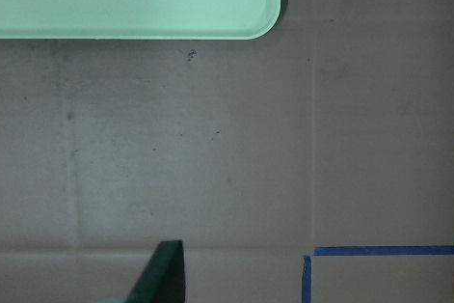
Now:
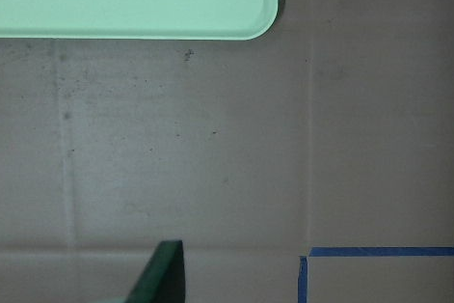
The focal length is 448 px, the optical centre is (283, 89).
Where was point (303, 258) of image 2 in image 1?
[306, 257]
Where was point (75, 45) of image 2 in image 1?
[78, 46]
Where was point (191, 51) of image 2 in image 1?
[194, 51]
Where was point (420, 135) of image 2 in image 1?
[423, 134]
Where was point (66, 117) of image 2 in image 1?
[70, 117]
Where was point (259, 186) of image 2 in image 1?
[263, 186]
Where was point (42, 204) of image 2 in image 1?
[46, 204]
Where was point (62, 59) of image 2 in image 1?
[65, 59]
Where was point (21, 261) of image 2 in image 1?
[25, 261]
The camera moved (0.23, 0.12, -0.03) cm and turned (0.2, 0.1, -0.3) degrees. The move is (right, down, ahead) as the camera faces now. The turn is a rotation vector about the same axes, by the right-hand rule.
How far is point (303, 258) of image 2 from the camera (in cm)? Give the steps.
Match in image 1: (306, 257)
Lens distortion: small
With the camera's turn undone = (306, 257) rotated by (-0.2, -0.1, 0.3) degrees = (304, 259)
Shift in x = 304 - 303 = 1 px, too small to triangulate
Depth by eye ≈ 47.2 cm
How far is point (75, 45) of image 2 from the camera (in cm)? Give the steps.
Match in image 1: (78, 46)
Lens distortion: small
With the camera's turn undone = (78, 46) rotated by (-0.2, -0.1, 0.3) degrees = (77, 46)
Shift in x = 77 - 75 = 2 px, too small to triangulate
Depth by eye ≈ 43.6 cm
